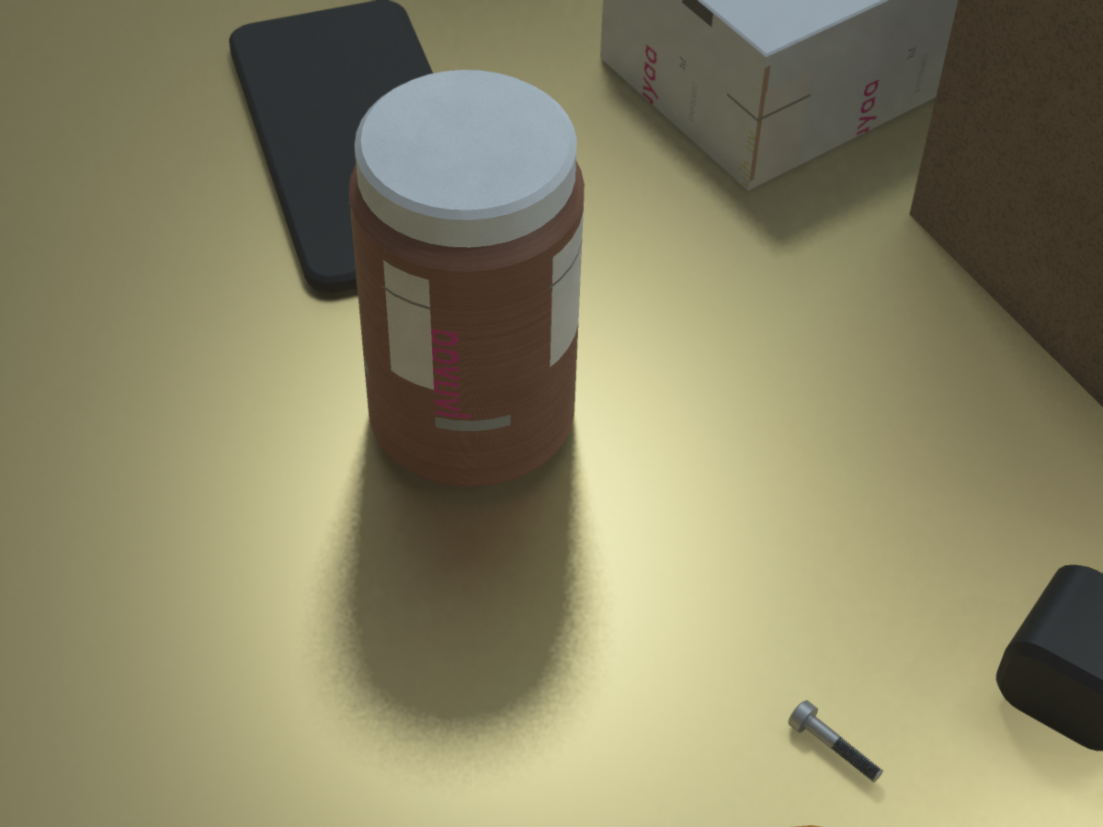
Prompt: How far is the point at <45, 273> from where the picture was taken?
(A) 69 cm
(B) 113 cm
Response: A

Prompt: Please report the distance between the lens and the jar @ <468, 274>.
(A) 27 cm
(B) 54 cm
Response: B

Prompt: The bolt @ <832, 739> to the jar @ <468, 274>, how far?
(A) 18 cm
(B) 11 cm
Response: A

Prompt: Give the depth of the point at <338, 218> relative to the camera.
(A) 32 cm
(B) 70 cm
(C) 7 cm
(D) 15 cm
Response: B

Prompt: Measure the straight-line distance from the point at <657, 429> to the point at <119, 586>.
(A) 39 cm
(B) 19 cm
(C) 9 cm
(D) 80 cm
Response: B

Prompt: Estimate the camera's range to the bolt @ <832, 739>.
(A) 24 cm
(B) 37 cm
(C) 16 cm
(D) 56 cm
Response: D

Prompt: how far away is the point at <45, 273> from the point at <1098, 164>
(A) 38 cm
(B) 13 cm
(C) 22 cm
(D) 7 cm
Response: A

